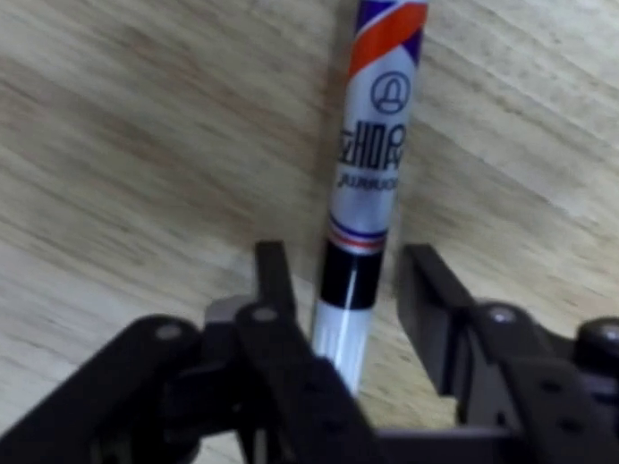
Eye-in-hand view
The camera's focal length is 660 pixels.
**Question:** Guess how far pixel (x=573, y=344) is from the lens.
**Answer:** approx. 0.132 m

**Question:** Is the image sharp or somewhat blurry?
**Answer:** Somewhat blurry

**Question:** What's the distance to pixel (x=39, y=113) from the camera position?
**Answer:** approx. 0.148 m

**Question:** Range to the pen at pixel (x=376, y=107)?
**Answer:** approx. 0.150 m

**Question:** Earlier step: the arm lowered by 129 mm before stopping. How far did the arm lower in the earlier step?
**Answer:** 129 mm

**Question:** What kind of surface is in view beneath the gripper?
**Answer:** Light wood-grain surface

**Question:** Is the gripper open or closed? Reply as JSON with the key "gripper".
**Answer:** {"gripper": "open"}

